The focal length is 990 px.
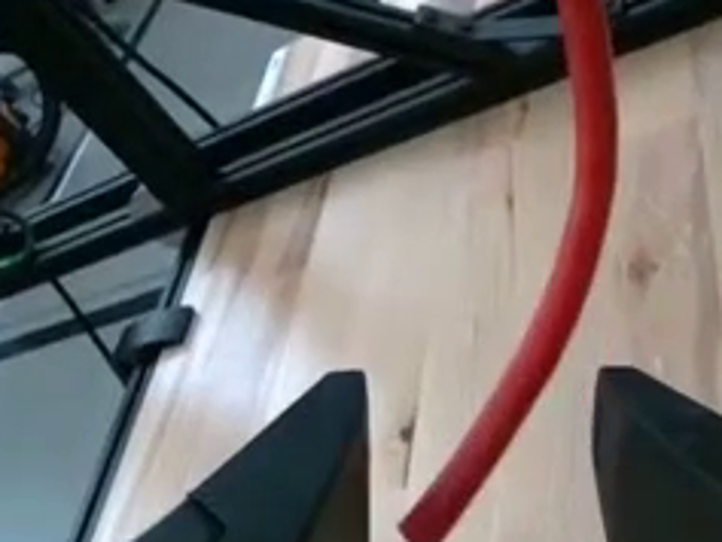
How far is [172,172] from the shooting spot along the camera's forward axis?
62.5 cm

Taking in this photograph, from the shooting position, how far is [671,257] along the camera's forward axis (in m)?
0.396

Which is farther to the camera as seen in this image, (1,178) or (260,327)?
(1,178)

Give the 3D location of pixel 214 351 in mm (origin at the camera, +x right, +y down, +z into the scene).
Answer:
(-79, 44, 539)

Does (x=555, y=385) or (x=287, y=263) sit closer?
(x=555, y=385)

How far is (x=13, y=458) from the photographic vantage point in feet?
7.247

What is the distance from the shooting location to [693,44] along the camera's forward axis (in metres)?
0.478

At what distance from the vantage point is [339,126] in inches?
23.12

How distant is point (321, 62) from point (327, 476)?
64.1cm

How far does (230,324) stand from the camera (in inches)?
21.55

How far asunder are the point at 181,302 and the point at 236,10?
17.7 cm

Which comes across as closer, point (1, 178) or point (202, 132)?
point (202, 132)

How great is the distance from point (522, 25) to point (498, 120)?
0.052m

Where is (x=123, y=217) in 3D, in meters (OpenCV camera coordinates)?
(-0.163, -0.037, 0.680)

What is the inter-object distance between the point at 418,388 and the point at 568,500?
9.9cm

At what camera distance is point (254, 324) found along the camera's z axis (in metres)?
0.535

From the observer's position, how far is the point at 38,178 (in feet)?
10.551
